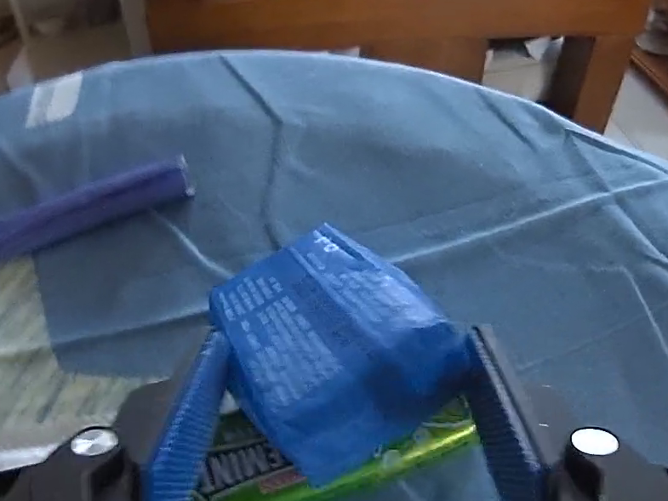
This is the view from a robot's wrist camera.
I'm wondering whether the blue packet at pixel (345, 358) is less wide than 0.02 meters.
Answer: no
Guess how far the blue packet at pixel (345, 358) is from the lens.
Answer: 0.107 meters
